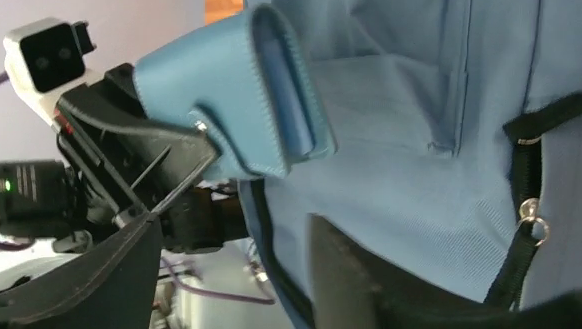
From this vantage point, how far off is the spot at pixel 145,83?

I'd say 0.226m.

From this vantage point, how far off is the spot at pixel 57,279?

I'd say 0.080m.

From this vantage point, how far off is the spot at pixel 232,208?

I'd say 0.583m.

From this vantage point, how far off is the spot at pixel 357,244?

I'd say 0.110m.

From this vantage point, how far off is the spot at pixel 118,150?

I'd say 0.265m.

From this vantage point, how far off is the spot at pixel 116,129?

I'd say 0.240m.

